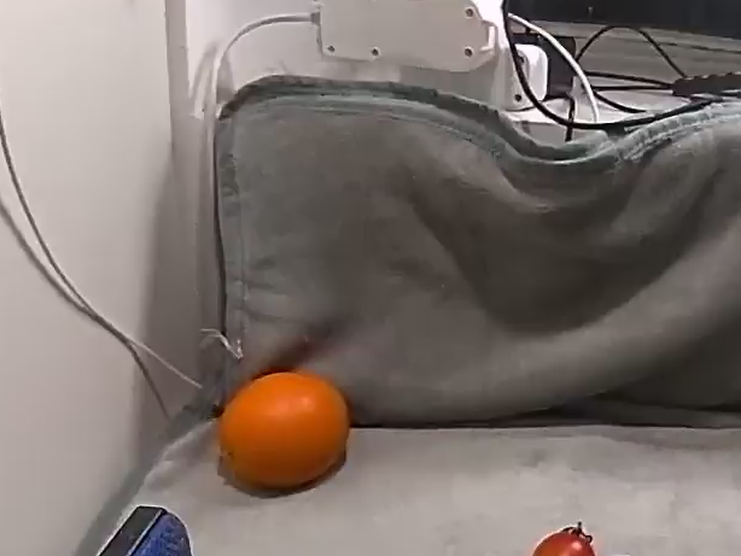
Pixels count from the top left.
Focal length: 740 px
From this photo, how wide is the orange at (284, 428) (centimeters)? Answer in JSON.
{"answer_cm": 7.4}
